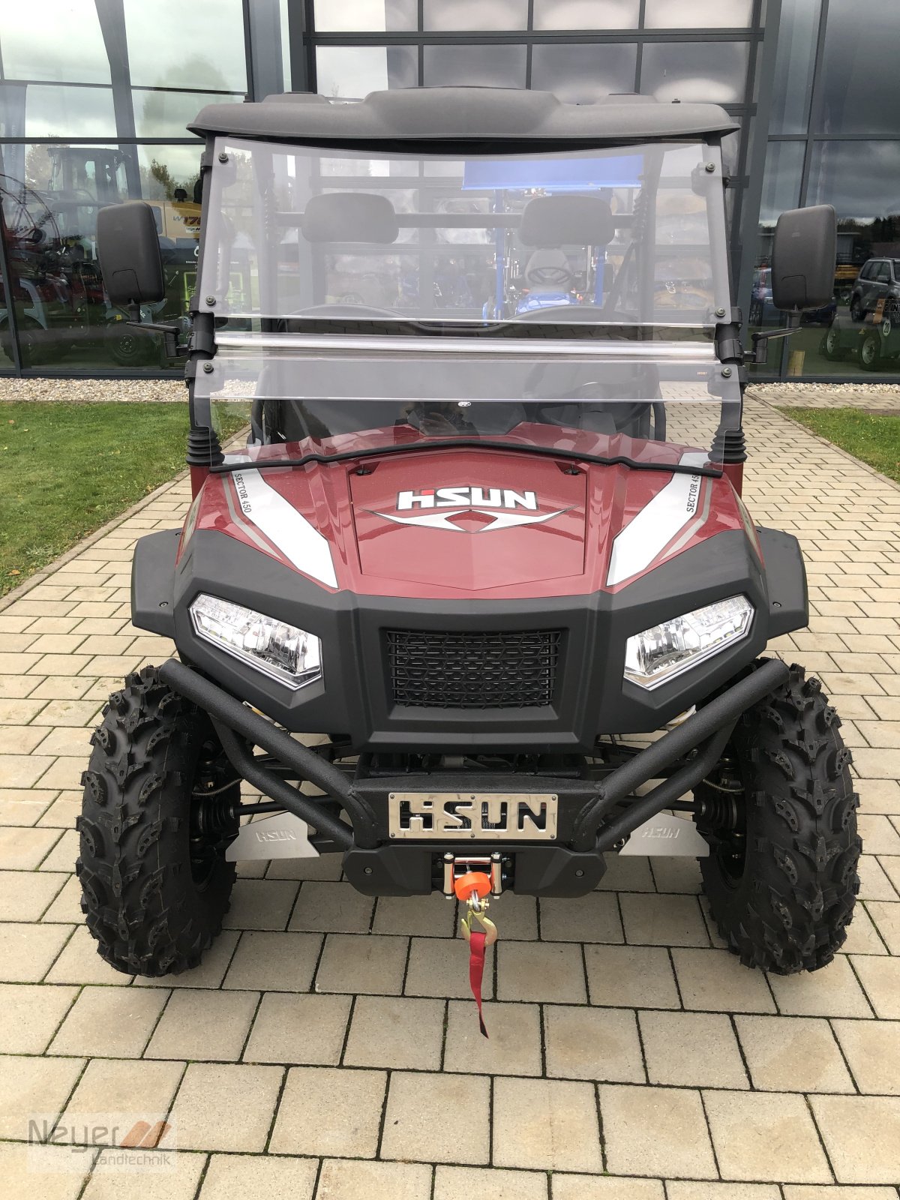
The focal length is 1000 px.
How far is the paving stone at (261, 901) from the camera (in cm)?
302.7
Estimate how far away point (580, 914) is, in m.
2.967
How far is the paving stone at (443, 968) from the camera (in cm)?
276.6
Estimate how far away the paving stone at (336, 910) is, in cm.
300.2
